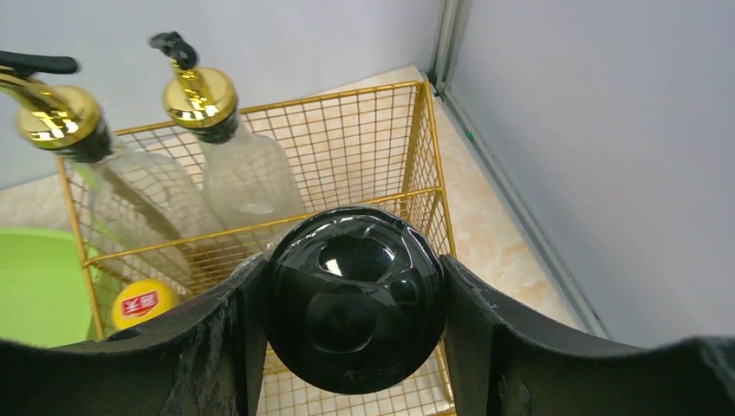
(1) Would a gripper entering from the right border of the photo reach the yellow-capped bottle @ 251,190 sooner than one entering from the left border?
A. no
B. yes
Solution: A
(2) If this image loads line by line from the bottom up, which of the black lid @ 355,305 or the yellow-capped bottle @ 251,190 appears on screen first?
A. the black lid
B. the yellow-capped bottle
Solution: A
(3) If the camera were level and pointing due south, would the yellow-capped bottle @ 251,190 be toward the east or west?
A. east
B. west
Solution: A
